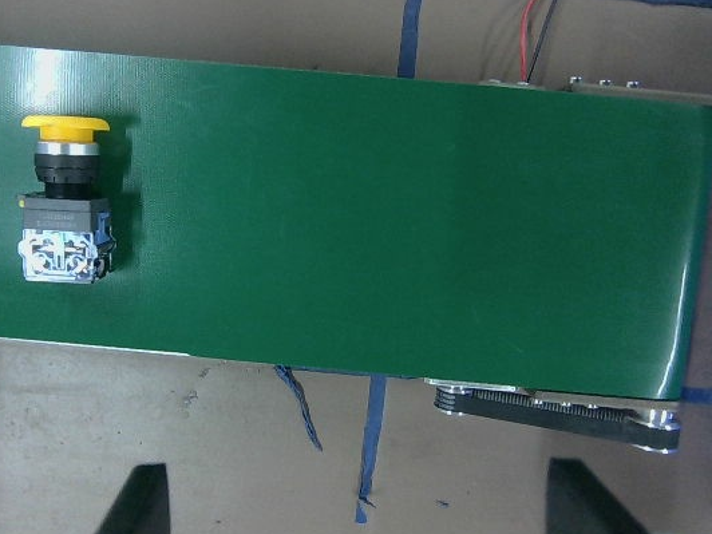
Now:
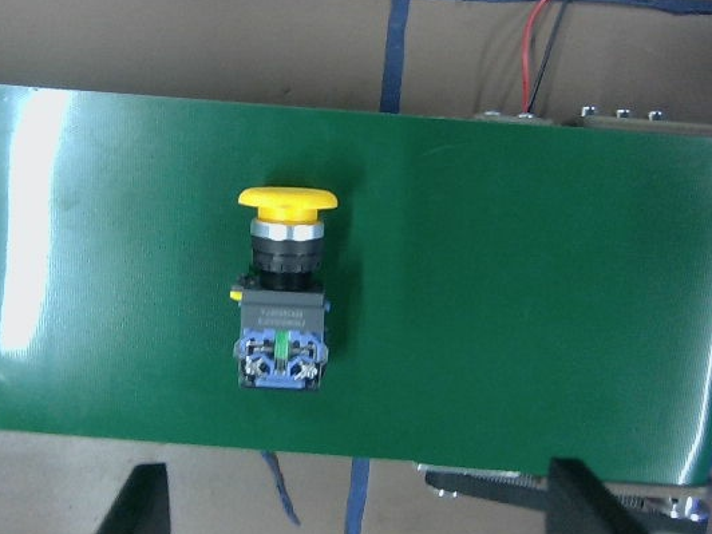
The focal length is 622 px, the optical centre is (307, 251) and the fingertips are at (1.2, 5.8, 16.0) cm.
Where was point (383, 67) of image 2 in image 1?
[399, 46]
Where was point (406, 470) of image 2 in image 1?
[417, 401]
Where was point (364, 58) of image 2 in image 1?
[383, 38]
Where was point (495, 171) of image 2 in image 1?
[496, 128]
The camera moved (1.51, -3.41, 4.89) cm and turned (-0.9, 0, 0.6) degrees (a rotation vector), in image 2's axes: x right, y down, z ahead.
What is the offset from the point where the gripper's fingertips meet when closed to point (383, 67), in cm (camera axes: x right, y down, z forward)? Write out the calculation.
Match in image 1: (399, 46)
Lens distortion: small
With the camera's turn undone = (399, 46) rotated by (0.9, 0, -0.6) degrees = (397, 34)
Disparity in y = 34 - 67 = -33 px
Pixels from centre = 34 - 251 = -217 px
Depth = (focal length · move down - pixels from centre · move ahead) / disparity = (622 · (-3.41) - (-217) · 4.89) / (-33) = (-2121.02 - (-1061.13)) / (-33) = -1059.89 / (-33) = 32.1 cm
Right of the camera = (x - centre x) · depth / focal length = (383 - 307) · 32.1 / 622 = 3.9 cm
Down from the camera = (y - centre y) · depth / focal length = (67 - 251) · 32.1 / 622 = -9.5 cm
From the fingertips = (right, down, depth) - fingertips = (3.9, -9.5, 32.1) - (1.2, 5.8, 16.0) = (2.7, -15.3, 16.1) cm
Between the fingers? no
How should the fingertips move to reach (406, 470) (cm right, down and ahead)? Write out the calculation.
Match in image 1: (417, 401)
Lens distortion: small
With the camera's turn undone = (417, 401) rotated by (0.9, 0, -0.6) degrees = (418, 390)
Disparity in y = 390 - 470 = -80 px
Pixels from centre = 390 - 251 = 139 px
Depth = (focal length · move down - pixels from centre · move ahead) / disparity = (622 · (-3.41) - 139 · 4.89) / (-80) = (-2121.02 - 679.71) / (-80) = -2800.73 / (-80) = 35.0 cm
Right of the camera = (x - centre x) · depth / focal length = (406 - 307) · 35.0 / 622 = 5.6 cm
Down from the camera = (y - centre y) · depth / focal length = (470 - 251) · 35.0 / 622 = 12.3 cm
From the fingertips = (right, down, depth) - fingertips = (5.6, 12.3, 35.0) - (1.2, 5.8, 16.0) = (4.4, 6.5, 19.0) cm
Between the fingers? no
